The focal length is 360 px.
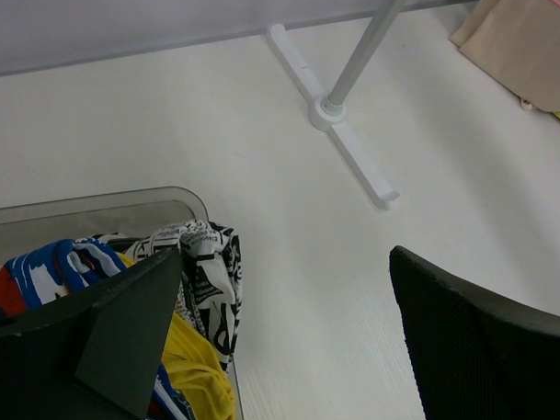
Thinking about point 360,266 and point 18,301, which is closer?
point 18,301

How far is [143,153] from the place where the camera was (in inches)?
20.47

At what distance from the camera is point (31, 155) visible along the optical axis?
493 millimetres

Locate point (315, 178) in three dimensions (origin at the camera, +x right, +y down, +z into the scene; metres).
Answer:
(0.055, -0.048, 0.549)

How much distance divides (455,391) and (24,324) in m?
0.102

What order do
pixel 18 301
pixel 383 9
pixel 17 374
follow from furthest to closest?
pixel 383 9
pixel 18 301
pixel 17 374

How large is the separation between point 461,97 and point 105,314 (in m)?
0.718

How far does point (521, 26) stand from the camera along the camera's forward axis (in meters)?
0.613

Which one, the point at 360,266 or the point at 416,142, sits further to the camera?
the point at 416,142

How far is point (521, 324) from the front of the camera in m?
0.071

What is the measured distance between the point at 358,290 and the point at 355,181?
16.8 centimetres

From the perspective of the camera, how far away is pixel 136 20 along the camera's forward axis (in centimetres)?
54.3

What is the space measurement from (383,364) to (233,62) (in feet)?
1.691

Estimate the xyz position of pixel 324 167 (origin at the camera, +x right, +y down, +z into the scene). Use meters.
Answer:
(0.068, -0.066, 0.558)

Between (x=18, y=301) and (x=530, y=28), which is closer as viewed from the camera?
(x=18, y=301)

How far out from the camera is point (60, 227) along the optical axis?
410 mm

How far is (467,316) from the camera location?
8.5cm

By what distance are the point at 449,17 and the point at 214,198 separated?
0.618m

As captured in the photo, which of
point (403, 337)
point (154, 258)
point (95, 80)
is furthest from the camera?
point (95, 80)

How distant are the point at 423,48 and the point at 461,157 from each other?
0.237 metres

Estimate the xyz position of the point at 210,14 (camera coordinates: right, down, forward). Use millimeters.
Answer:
(-114, -320, 582)

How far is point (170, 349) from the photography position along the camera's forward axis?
33.3 cm

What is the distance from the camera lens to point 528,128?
0.655 m
